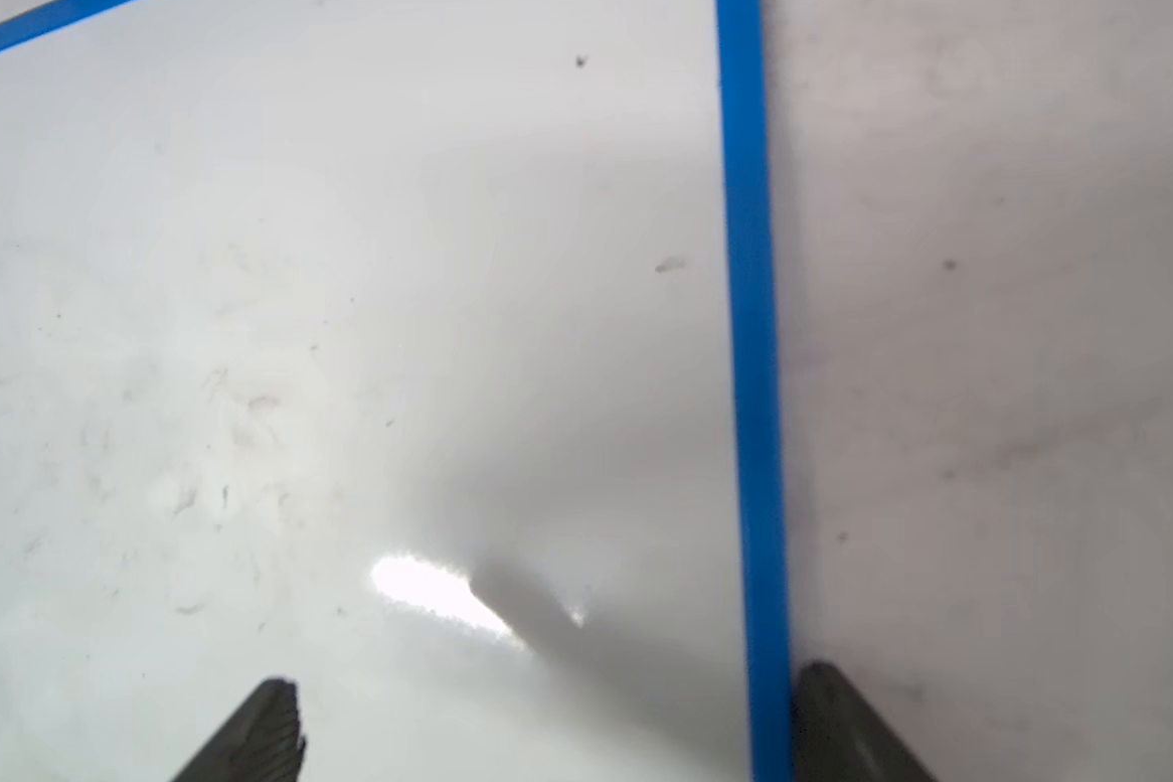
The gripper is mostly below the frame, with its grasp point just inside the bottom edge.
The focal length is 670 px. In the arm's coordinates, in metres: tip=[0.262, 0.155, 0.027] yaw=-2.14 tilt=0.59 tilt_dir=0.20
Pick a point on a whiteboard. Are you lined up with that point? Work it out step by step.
Whiteboard: at (279, 268)
Spot straight below the gripper: (586, 664)
Gap right in the picture ≈ -0.066 m
Gap up in the picture ≈ 0.064 m
Picture right, in the arm's axes = (cos(yaw), sin(yaw)) = (cos(-2.14), sin(-2.14)) = (-0.539, -0.842)
Picture up, in the arm's axes = (-sin(yaw), cos(yaw)) = (0.842, -0.539)
Move = gap right × picture right + gap up × picture up = -0.066 × (-0.539, -0.842) + 0.064 × (0.842, -0.539) = (0.089, 0.021) m
Target = tip + move = (0.262, 0.155) + (0.089, 0.021) = (0.351, 0.176) m
Length of the move = √(0.089² + 0.021²) = 0.091 m
Lined up (within 0.02 m)? 0.091 ≥ 0.02, so no
